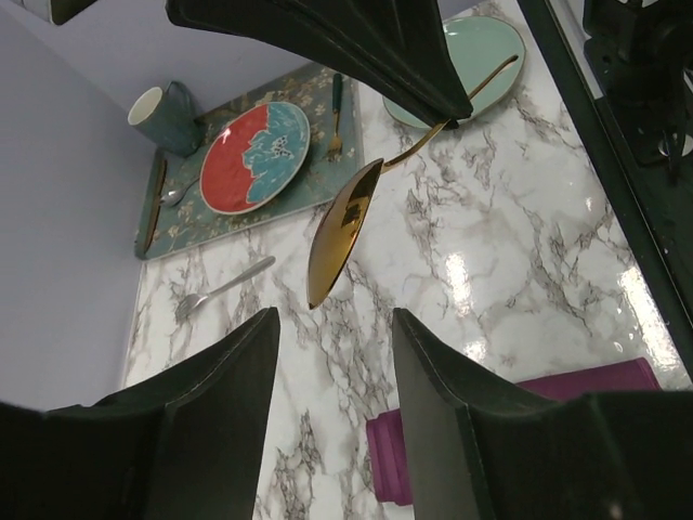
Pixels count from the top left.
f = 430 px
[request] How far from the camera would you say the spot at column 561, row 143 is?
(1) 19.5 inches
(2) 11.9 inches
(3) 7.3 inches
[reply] 1
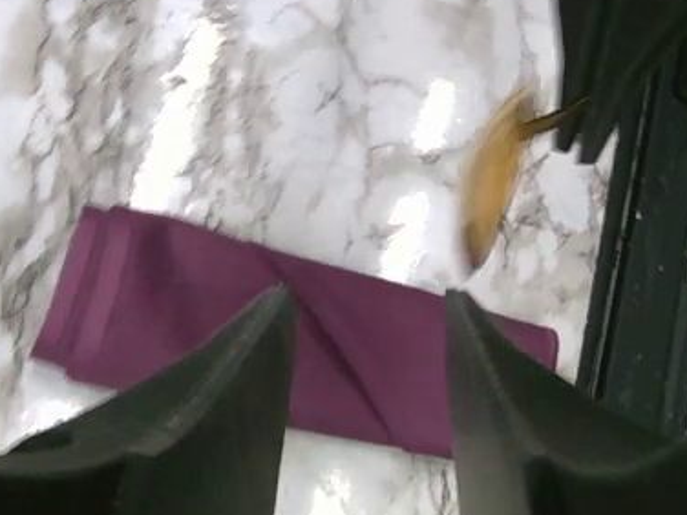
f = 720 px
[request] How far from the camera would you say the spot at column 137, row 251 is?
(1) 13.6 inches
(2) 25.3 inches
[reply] 1
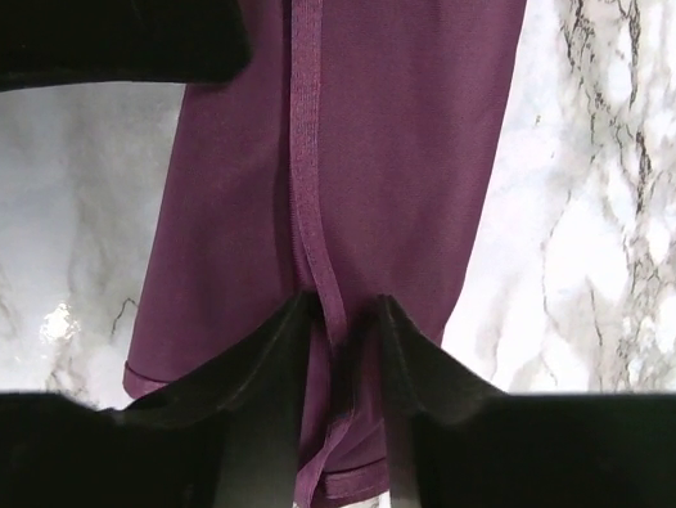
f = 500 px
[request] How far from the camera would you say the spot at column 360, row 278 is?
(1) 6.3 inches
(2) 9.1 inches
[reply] 1
